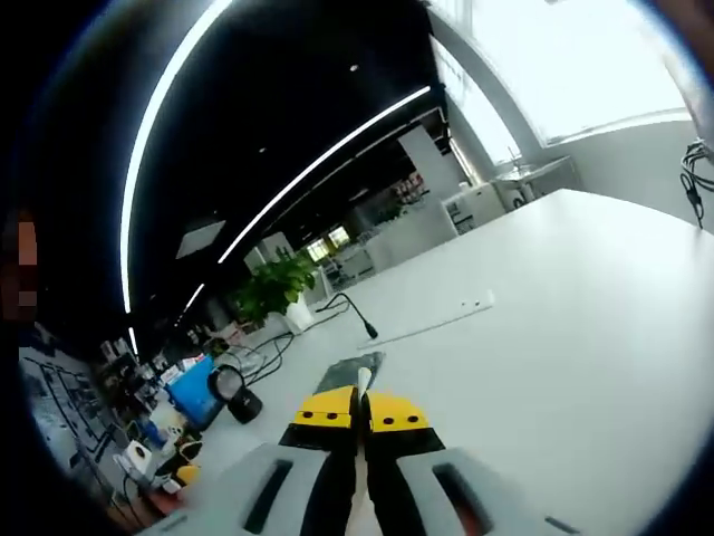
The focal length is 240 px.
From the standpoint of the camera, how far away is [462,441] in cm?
17.5

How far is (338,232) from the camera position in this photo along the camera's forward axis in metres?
5.587

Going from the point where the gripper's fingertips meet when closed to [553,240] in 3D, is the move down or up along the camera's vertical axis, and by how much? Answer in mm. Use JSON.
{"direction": "up", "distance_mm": 131}

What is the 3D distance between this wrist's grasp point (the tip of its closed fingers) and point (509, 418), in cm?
15.0

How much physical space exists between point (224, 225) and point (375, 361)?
463.1cm

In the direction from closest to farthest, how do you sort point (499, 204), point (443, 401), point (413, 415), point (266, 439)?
point (413, 415) < point (443, 401) < point (266, 439) < point (499, 204)

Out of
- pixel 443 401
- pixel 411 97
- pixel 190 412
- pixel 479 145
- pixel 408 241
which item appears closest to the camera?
pixel 443 401

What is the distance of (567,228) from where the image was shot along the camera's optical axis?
15.89 inches

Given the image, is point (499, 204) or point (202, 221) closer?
point (499, 204)

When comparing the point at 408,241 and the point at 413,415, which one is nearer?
the point at 413,415

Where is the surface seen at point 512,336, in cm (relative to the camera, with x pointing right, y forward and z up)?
(18.7, 26.6, -8.2)

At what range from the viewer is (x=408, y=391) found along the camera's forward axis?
0.958 feet

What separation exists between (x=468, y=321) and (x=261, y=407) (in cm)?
47.6

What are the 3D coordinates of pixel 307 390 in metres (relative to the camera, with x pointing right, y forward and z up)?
(-0.132, 0.433, -0.237)

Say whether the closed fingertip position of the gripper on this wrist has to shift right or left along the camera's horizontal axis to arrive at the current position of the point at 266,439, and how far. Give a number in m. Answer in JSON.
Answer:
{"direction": "left", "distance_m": 0.201}

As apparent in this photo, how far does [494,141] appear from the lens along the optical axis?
252.0 centimetres

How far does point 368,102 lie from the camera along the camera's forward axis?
2884 mm

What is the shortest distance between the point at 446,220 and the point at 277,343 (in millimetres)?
910

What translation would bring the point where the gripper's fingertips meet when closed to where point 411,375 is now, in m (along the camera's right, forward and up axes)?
(0.047, 0.194, -0.092)

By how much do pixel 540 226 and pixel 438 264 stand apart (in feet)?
1.125

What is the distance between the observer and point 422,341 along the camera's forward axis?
15.45 inches

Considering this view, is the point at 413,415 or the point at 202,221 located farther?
the point at 202,221

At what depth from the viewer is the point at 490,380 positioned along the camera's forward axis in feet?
0.747

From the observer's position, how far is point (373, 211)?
5.695 m

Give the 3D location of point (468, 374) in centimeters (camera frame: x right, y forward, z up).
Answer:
(12.0, 25.8, -12.4)

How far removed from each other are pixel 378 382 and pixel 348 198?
5748 millimetres

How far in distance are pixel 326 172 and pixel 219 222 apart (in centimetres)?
250.3
